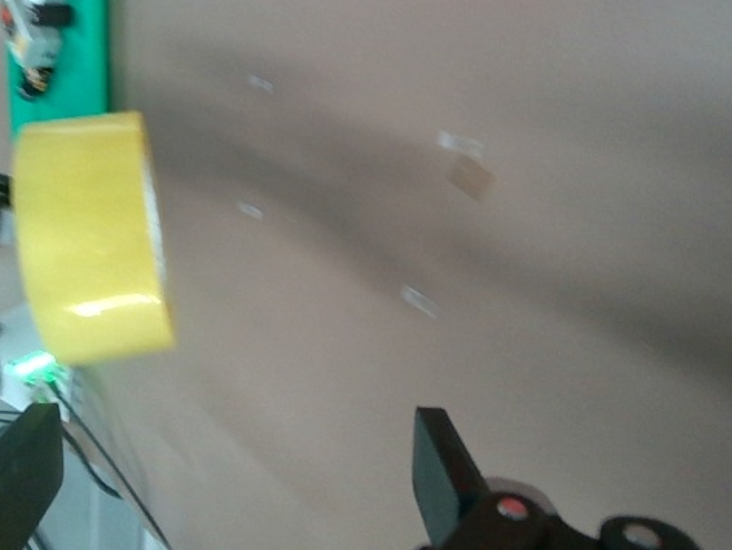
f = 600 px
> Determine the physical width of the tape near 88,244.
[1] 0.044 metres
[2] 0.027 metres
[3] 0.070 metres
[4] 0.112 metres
3
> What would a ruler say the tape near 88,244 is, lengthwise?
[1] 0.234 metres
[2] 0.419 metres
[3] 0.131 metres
3
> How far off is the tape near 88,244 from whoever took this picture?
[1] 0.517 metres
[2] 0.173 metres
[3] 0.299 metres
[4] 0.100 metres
3
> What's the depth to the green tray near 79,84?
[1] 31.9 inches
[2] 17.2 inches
1
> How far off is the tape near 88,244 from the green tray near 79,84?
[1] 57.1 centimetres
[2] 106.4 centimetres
1
